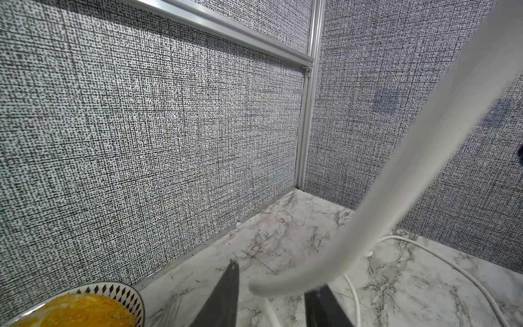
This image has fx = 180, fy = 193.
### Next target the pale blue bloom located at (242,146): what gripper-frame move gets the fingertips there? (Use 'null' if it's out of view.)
null

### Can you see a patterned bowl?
Yes.

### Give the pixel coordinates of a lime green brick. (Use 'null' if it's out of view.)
null

